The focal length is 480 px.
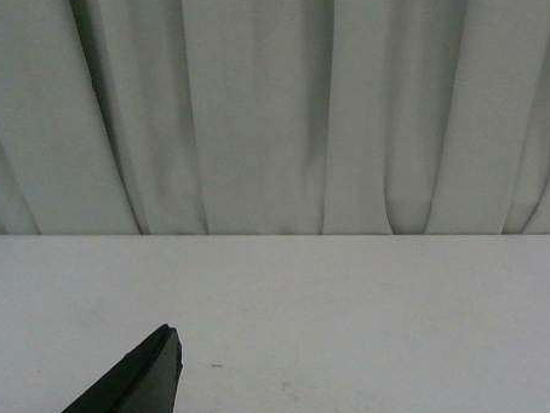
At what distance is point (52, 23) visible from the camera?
1.625 feet

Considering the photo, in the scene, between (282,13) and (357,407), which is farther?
(282,13)

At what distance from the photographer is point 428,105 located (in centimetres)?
52.5

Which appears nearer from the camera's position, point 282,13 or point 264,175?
point 282,13

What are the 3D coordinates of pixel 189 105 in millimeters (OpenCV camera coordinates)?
(-94, -112, 550)

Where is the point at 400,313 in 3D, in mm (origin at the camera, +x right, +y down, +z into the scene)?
(131, 111, 493)

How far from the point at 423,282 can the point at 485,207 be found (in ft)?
0.435

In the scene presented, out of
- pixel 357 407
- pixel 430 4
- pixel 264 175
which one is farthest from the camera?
pixel 264 175

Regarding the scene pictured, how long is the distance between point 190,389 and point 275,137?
278 millimetres

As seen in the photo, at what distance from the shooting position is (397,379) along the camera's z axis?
1.362 ft

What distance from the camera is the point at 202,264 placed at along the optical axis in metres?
0.589

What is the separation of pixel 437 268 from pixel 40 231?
516 mm

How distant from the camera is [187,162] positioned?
0.590 meters

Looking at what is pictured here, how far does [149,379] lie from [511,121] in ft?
1.690

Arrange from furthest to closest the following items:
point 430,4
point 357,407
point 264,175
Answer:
point 264,175 → point 430,4 → point 357,407

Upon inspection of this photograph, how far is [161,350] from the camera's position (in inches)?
3.67

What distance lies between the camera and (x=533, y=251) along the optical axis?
0.572m

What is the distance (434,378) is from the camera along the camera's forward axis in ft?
1.358

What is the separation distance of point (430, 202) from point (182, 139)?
1.025 ft

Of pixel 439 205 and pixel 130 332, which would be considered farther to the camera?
pixel 439 205

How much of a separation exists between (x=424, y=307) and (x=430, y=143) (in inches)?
7.41

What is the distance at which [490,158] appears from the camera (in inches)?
20.95

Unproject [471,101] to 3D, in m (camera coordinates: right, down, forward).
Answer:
(0.208, -0.111, 0.496)
